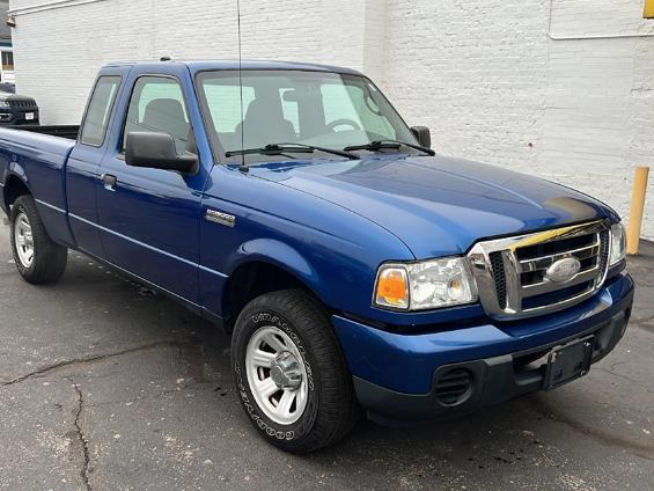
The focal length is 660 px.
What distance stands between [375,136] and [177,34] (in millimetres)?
11065

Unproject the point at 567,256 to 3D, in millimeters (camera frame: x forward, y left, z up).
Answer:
(2947, -1069, -48)

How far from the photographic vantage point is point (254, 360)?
3.26m

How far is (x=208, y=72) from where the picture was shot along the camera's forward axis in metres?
3.85

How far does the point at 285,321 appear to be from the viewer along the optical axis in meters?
2.96

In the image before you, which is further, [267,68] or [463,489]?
[267,68]

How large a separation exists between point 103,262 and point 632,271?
16.9 feet

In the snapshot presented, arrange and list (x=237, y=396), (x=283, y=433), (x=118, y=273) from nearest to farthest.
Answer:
(x=283, y=433) < (x=237, y=396) < (x=118, y=273)

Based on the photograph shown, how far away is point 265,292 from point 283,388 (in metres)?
0.52

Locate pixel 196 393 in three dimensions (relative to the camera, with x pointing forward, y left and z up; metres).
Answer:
(3.80, 0.75, -0.85)

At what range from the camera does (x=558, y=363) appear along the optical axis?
285 centimetres

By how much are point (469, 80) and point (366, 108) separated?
5412 millimetres

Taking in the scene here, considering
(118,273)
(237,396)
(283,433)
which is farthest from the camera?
(118,273)

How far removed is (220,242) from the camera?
3.33 meters

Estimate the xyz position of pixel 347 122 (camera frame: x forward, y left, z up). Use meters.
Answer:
(4.14, -0.13, 0.78)

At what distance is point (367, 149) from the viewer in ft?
13.0

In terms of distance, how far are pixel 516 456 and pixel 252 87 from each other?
2.48 meters

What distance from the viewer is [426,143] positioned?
185 inches

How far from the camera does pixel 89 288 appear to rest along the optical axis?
5653 millimetres

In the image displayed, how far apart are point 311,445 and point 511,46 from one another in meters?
7.20

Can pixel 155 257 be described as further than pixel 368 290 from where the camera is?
Yes

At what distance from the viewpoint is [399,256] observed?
2571 millimetres

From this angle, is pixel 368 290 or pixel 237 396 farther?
pixel 237 396
